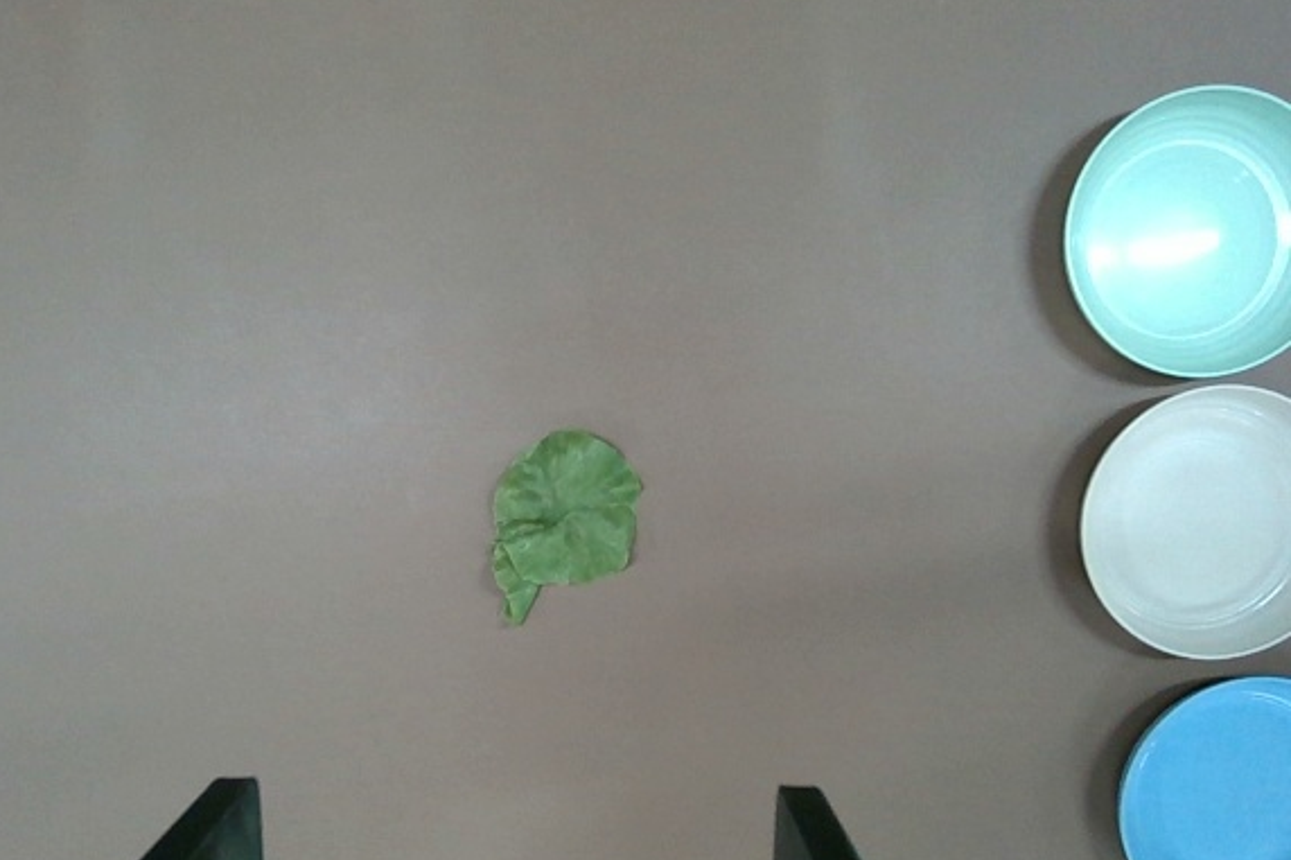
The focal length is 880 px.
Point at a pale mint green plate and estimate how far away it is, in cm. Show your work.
Pixel: (1179, 220)
Opposite edges: (1178, 93), (1178, 375)
Size in the image = 375 - 93 = 282 px
Physical size: about 19.2 cm
Distance from the camera = focal length * physical size / size in the image = 880 * 19.2 / 282 = 59.9 cm
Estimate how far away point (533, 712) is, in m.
0.660
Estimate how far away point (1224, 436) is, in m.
0.626
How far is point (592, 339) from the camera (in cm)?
63.4
